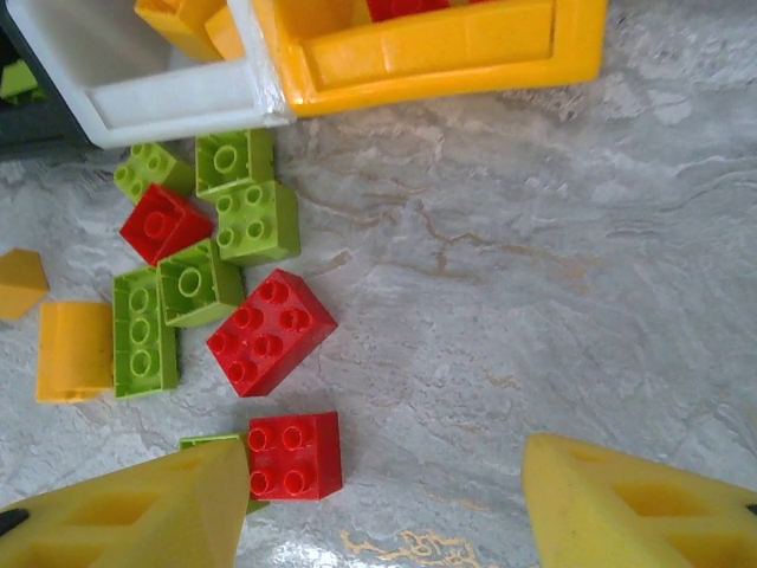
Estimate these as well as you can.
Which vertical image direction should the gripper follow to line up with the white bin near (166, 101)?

Up

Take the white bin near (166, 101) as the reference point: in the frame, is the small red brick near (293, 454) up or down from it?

Down

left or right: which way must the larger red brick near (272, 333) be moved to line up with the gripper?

Right

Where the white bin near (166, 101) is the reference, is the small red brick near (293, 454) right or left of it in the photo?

Right

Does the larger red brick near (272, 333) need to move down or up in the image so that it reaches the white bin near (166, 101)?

Up

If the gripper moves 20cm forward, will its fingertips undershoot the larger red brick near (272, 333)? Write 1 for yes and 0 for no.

0

